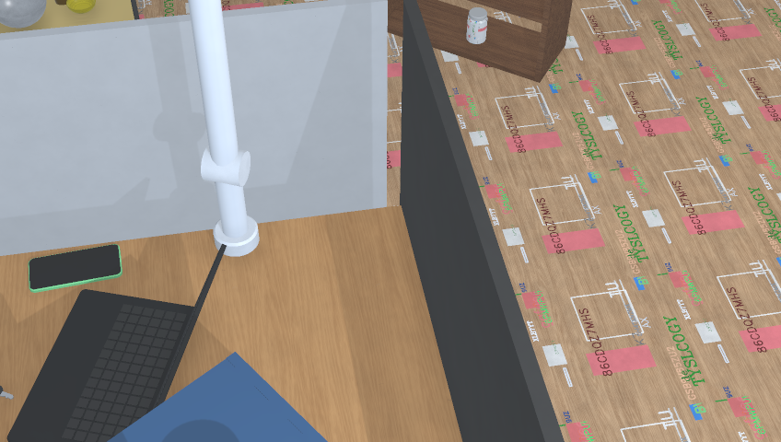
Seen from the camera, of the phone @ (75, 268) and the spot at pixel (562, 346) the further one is the spot at pixel (562, 346).
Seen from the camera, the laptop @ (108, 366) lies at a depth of 1.71 meters.
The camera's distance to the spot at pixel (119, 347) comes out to 1.73 meters.
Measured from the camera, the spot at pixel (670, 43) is 3.39 meters away.
